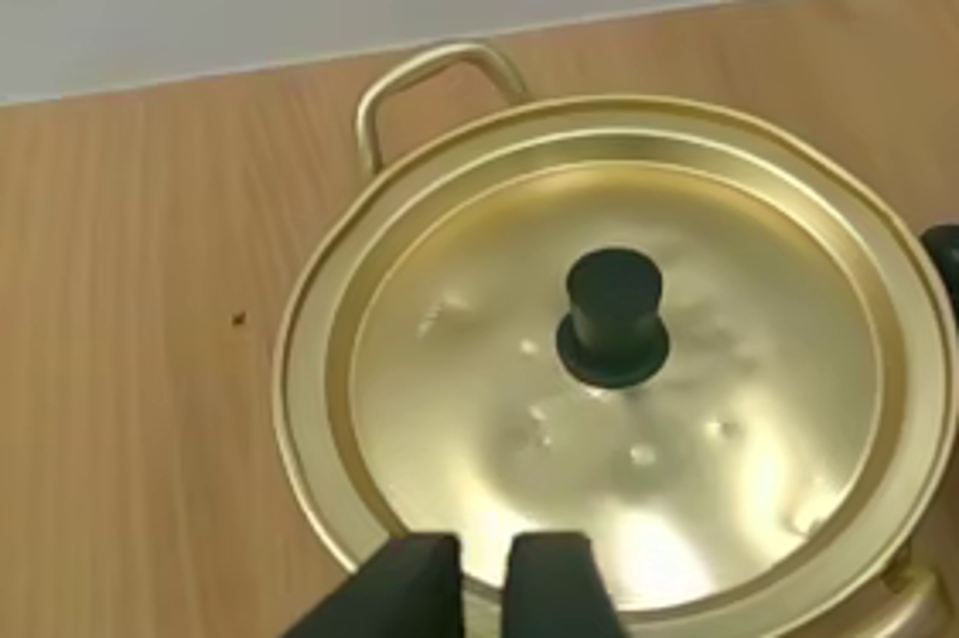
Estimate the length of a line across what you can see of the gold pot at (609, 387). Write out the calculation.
Physical size ~ 16.6 cm
Edge pixels: (292, 301), (939, 473)
Size in the image = sqrt((939 - 292)**2 + (473 - 301)**2) = 669 px
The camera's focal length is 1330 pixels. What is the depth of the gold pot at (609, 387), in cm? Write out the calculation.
Depth = focal length * physical size / size in the image = 1330 * 16.6 / 669 = 33.0 cm
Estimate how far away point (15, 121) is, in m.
0.483
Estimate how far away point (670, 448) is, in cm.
31.3
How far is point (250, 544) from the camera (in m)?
0.380
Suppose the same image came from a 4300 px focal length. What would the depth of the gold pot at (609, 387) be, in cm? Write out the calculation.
Depth = focal length * physical size / size in the image = 4300 * 16.6 / 669 = 106.7 cm
